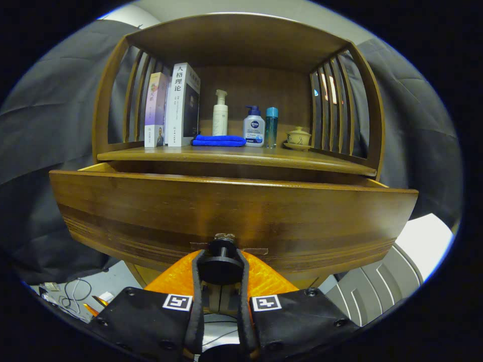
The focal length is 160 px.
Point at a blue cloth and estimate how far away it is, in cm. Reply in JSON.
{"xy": [219, 141], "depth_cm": 39.1}
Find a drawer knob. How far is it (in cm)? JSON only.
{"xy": [221, 269], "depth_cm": 10.9}
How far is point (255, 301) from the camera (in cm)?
6.0
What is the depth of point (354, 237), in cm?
13.4
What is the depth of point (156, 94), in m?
0.312
